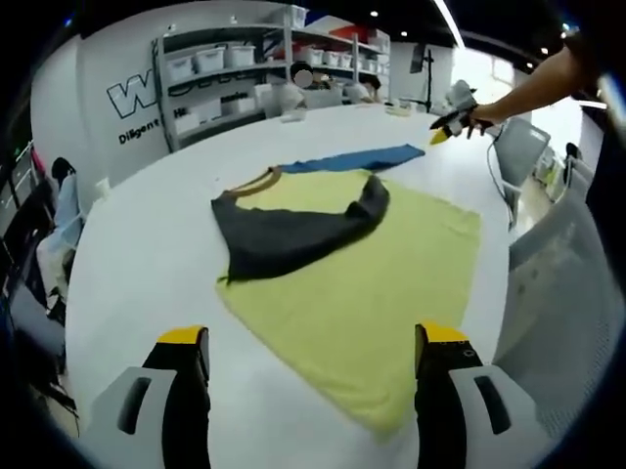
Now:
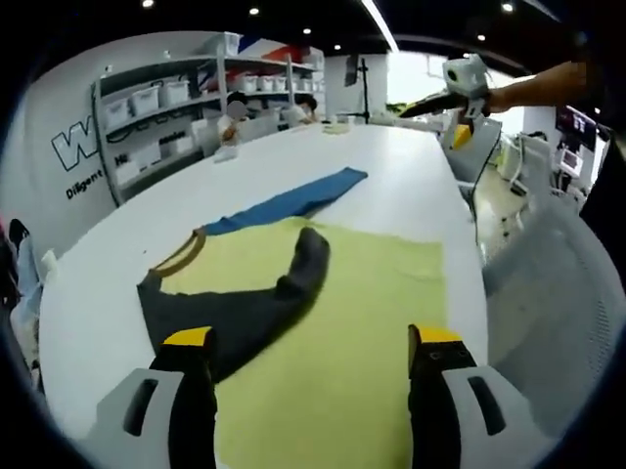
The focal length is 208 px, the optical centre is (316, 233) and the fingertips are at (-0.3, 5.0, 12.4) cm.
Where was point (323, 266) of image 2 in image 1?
[384, 207]
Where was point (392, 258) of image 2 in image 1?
[439, 214]
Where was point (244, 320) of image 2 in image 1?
[316, 230]
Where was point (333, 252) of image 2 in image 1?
[392, 200]
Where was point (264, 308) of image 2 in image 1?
[334, 224]
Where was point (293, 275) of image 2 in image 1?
[363, 202]
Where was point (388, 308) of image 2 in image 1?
[431, 249]
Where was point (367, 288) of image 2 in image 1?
[416, 229]
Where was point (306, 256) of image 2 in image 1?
[372, 195]
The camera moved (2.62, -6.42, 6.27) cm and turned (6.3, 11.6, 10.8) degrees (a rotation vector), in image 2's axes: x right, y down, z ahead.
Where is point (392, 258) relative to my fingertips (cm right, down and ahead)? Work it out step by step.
Same point in image 1: (439, 214)
Lens distortion: too large to triangulate
Depth ≈ 28.1 cm
Right of the camera ≈ 10.8 cm
Down from the camera ≈ 3.5 cm
Offset = (right, down, depth) − fingertips = (10.8, 3.5, 28.1) − (-0.3, 5.0, 12.4) = (11.1, -1.5, 15.7) cm
Would closing now pinch that exact spot? no
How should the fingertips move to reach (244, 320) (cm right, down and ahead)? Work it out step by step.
Same point in image 1: (316, 230)
Lens distortion: too large to triangulate
Depth ≈ 20.4 cm
Right of the camera ≈ -8.0 cm
Down from the camera ≈ 9.6 cm
Offset = (right, down, depth) − fingertips = (-8.0, 9.6, 20.4) − (-0.3, 5.0, 12.4) = (-7.7, 4.6, 8.0) cm
Would closing now pinch that exact spot? no
